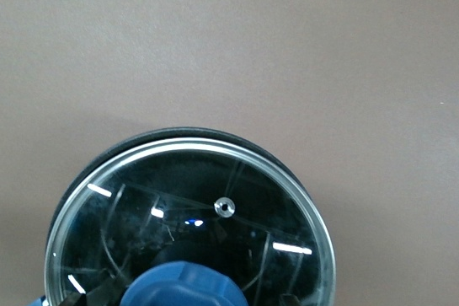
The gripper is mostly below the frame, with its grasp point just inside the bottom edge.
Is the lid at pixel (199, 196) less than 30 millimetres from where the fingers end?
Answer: nope
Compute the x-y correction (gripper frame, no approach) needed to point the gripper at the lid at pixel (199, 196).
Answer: 7 millimetres to the right / 50 millimetres up
